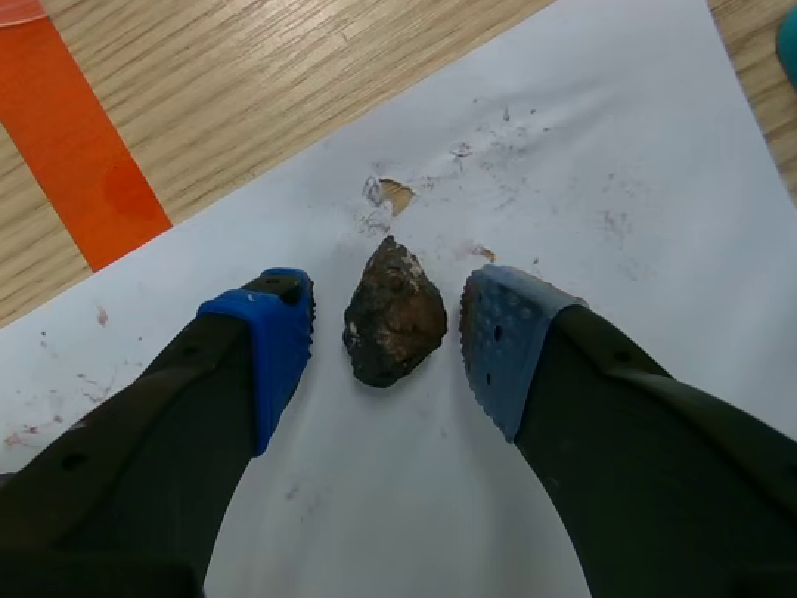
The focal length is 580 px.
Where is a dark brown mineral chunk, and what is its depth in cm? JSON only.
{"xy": [394, 316], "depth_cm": 10.4}
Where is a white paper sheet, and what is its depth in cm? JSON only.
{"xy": [591, 146], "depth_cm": 11.9}
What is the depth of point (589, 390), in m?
0.09
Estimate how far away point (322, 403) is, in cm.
12.6
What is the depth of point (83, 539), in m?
0.07
